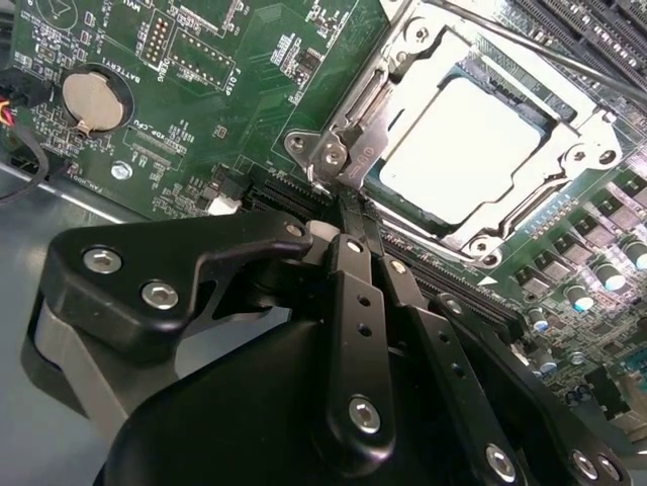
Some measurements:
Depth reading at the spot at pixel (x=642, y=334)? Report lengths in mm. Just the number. 190
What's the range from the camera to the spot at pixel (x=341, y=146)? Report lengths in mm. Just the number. 137
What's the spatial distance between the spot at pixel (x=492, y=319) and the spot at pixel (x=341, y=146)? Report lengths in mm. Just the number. 112
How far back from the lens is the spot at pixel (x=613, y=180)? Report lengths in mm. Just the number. 145
